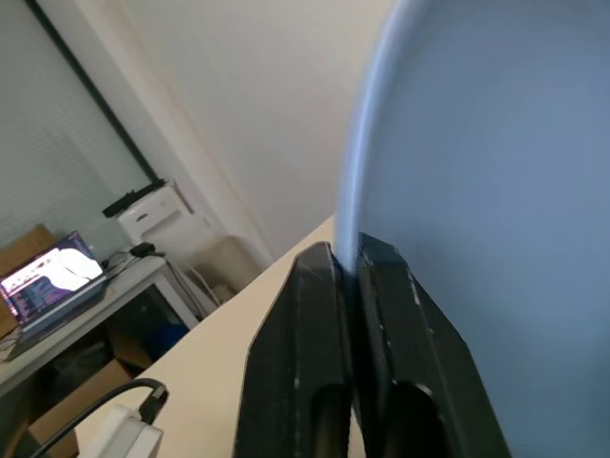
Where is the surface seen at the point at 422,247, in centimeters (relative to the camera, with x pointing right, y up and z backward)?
(3.0, -0.5, -11.0)

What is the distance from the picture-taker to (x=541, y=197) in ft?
0.428

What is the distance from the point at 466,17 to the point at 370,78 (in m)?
0.046

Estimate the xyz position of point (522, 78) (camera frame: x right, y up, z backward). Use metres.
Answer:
(0.064, 0.044, -0.125)

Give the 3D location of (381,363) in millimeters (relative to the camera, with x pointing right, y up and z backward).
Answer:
(12, -20, -65)

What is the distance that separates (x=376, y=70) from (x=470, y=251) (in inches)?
2.49

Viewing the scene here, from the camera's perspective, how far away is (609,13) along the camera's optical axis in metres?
0.135

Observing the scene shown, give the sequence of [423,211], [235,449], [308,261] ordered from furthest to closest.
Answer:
[423,211] > [308,261] > [235,449]

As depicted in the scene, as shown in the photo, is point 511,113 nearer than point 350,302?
No

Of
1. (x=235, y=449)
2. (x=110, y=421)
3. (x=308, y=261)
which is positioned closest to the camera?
(x=235, y=449)

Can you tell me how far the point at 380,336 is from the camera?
0.219ft

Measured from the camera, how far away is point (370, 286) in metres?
0.074

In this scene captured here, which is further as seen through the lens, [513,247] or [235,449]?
[513,247]

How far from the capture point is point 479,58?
4.46 inches

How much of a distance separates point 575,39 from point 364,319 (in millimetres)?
120

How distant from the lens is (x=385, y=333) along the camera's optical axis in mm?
67

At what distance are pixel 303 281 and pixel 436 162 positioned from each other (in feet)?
0.184

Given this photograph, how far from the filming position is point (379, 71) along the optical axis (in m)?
0.078

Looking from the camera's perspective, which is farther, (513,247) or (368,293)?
(513,247)

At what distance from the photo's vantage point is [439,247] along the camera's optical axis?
0.114 meters

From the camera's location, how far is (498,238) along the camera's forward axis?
0.404 feet

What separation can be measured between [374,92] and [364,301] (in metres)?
0.038

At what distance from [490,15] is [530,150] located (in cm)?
4.1
